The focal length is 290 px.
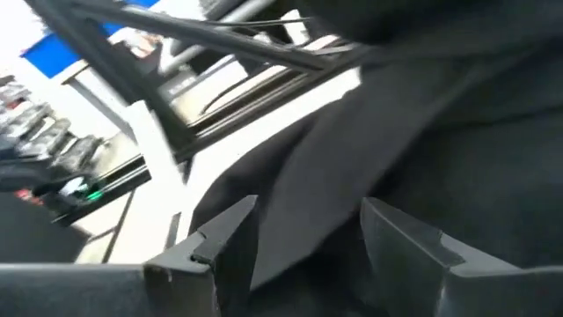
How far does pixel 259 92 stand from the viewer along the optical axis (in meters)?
0.439

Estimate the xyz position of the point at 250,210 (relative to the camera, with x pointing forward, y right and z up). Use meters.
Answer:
(0.089, -0.010, -0.016)

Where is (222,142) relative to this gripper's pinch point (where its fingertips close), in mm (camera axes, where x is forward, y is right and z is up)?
(318, -102, 45)

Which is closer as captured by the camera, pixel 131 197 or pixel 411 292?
pixel 411 292

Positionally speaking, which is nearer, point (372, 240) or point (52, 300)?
point (52, 300)

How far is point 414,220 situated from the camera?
82mm

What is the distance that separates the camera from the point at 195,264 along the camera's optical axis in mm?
58

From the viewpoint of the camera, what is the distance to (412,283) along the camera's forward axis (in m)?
0.071

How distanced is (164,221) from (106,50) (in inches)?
8.54

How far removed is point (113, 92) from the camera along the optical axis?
350 mm

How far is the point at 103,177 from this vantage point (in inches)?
19.33

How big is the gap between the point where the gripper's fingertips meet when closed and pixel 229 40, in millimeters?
270

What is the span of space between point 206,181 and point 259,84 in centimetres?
17.9

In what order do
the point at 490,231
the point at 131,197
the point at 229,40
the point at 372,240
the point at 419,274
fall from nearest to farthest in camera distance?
1. the point at 419,274
2. the point at 372,240
3. the point at 490,231
4. the point at 229,40
5. the point at 131,197

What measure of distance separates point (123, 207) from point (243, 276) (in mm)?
424

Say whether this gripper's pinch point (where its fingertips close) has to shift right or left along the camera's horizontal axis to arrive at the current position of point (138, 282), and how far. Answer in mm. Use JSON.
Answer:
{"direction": "left", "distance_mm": 28}

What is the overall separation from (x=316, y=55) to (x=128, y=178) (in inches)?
13.60

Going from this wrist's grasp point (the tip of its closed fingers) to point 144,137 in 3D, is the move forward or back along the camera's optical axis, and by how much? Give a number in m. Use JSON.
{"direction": "forward", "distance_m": 0.249}

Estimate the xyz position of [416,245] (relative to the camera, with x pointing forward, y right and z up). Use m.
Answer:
(0.068, 0.032, -0.021)

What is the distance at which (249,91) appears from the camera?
454 millimetres

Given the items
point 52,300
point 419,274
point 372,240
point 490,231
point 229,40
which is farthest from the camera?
point 229,40

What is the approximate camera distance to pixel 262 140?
0.378m

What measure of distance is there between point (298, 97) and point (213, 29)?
0.146 meters

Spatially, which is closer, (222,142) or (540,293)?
(540,293)

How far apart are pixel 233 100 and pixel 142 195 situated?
0.202 meters

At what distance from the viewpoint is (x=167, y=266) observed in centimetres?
5.6

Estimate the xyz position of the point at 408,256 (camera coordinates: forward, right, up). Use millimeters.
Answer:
(72, 32, -24)
